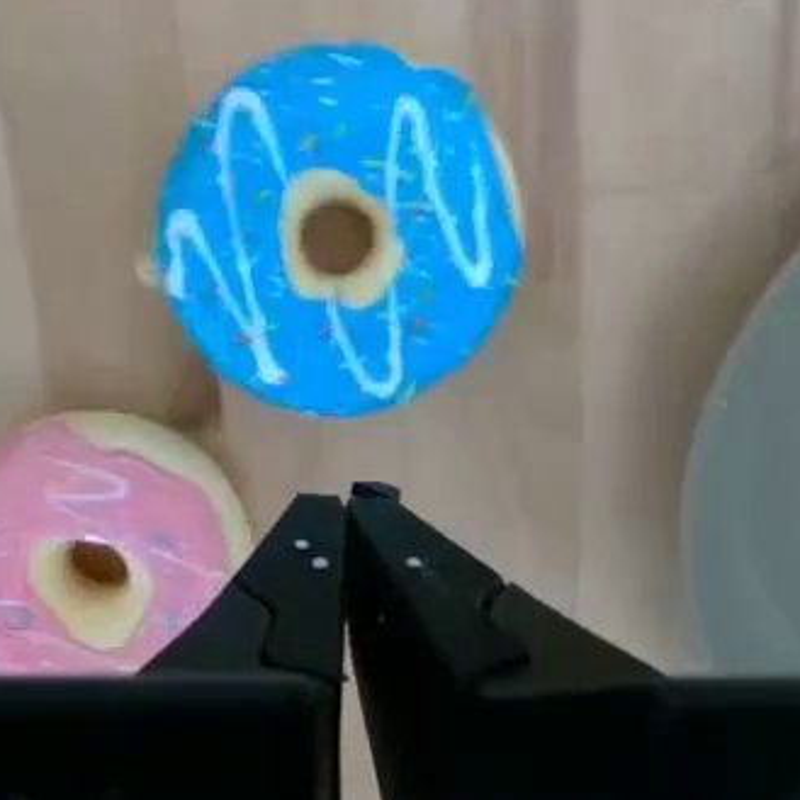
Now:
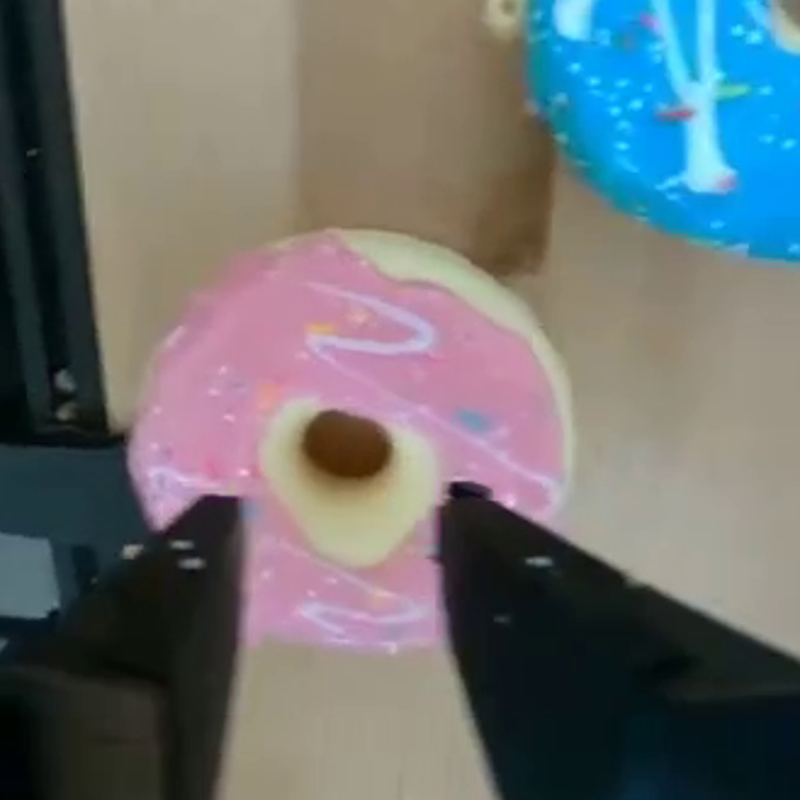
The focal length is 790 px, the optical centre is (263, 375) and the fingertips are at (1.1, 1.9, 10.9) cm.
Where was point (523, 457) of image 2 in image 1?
[200, 562]
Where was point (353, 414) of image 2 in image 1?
[95, 542]
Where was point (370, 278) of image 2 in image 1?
[84, 450]
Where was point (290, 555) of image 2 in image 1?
[59, 646]
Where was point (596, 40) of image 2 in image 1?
[190, 299]
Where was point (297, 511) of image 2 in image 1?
[61, 615]
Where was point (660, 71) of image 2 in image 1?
[228, 316]
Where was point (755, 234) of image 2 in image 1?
[316, 404]
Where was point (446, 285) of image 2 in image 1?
[133, 450]
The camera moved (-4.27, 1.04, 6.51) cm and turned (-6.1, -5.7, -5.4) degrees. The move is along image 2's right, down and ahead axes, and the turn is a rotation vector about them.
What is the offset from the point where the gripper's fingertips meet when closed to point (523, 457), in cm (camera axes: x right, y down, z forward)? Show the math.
In image 1: (200, 562)
Lens distortion: small
Without the rotation = (200, 562) rotated by (6.1, 5.7, 5.4) degrees = (266, 472)
Disparity in x = 266 - 523 = -257 px
Pixels from centre = 266 - 263 = 3 px
Depth = (focal length * move right - pixels from centre * move ahead) / disparity = (790 * (-4.27) - 3 * 6.51) / (-257) = (-3373.3 - 19.53) / (-257) = -3392.83 / (-257) = 13.2 cm
Right of the camera = (x - centre x) * depth / focal length = (523 - 263) * 13.2 / 790 = 4.3 cm
Down from the camera = (y - centre y) * depth / focal length = (457 - 375) * 13.2 / 790 = 1.4 cm
From the fingertips = (right, down, depth) - fingertips = (4.3, 1.4, 13.2) - (1.1, 1.9, 10.9) = (3.2, -0.5, 2.3) cm
Between the fingers? no
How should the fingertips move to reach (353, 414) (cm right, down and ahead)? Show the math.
In image 1: (95, 542)
Lens distortion: small
Without the rotation = (95, 542) rotated by (6.1, 5.7, 5.4) degrees = (167, 442)
Disparity in x = 167 - 353 = -186 px
Pixels from centre = 167 - 263 = -96 px
Depth = (focal length * move right - pixels from centre * move ahead) / disparity = (790 * (-4.27) - (-96) * 6.51) / (-186) = (-3373.3 - (-624.96)) / (-186) = -2748.34 / (-186) = 14.8 cm
Right of the camera = (x - centre x) * depth / focal length = (353 - 263) * 14.8 / 790 = 1.7 cm
Down from the camera = (y - centre y) * depth / focal length = (414 - 375) * 14.8 / 790 = 0.7 cm
From the fingertips = (right, down, depth) - fingertips = (1.7, 0.7, 14.8) - (1.1, 1.9, 10.9) = (0.6, -1.2, 3.9) cm
Between the fingers? no
